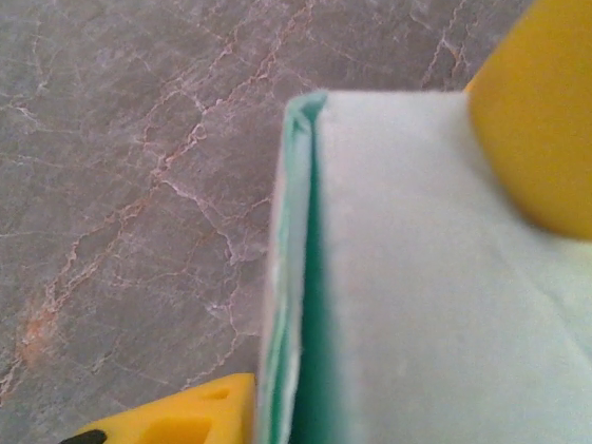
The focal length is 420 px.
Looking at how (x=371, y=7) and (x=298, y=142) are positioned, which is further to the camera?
(x=371, y=7)

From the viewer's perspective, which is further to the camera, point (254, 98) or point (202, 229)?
point (254, 98)

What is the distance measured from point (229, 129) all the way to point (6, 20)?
4.16 inches

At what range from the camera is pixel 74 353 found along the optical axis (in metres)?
0.118

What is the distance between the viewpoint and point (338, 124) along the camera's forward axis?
16.2 cm

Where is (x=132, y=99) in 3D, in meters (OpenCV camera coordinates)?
(-0.063, -0.047, 0.158)

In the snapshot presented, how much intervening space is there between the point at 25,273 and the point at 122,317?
0.112 feet

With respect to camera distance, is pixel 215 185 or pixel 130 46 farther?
pixel 130 46

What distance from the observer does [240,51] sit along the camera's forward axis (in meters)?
0.174

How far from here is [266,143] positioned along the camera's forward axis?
0.156 metres

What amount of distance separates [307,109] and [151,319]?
0.320 feet

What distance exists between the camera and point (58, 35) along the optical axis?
0.167 meters

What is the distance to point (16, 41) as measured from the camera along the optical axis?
6.41 inches

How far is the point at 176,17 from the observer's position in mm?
178

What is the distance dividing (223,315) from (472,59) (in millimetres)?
156

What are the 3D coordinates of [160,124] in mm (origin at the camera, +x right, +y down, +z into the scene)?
(-51, -36, 154)

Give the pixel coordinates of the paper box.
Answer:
(447, 322)

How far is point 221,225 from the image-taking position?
140 millimetres
